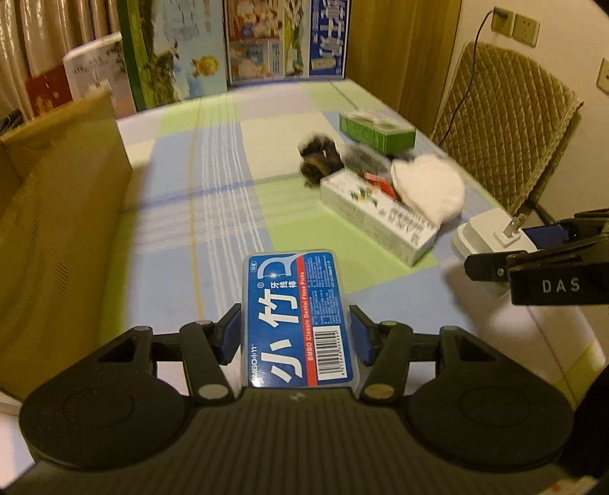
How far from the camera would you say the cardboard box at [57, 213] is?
0.156 m
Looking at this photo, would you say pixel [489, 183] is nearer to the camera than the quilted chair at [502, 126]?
no
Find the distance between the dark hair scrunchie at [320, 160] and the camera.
0.310 m
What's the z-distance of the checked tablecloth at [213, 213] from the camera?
0.298 m
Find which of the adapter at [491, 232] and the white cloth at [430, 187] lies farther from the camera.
the white cloth
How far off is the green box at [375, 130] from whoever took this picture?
0.348 m
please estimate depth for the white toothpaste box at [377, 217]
0.261 m
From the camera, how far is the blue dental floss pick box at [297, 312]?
0.132 m
